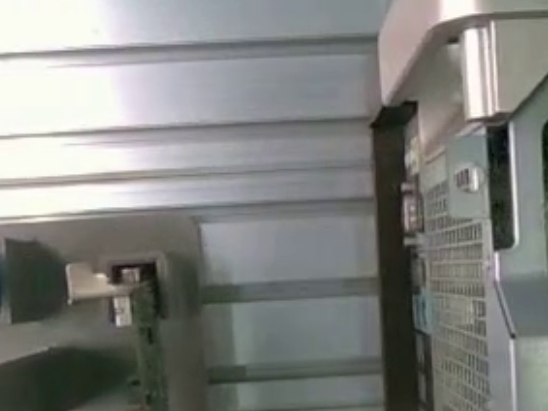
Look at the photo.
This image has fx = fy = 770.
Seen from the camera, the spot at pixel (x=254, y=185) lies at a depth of 381 mm.
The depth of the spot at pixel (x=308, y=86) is 385 mm.
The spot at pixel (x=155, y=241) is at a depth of 375 mm.
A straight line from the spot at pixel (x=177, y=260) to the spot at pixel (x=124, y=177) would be 49 mm long.
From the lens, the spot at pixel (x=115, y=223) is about 377 mm away.
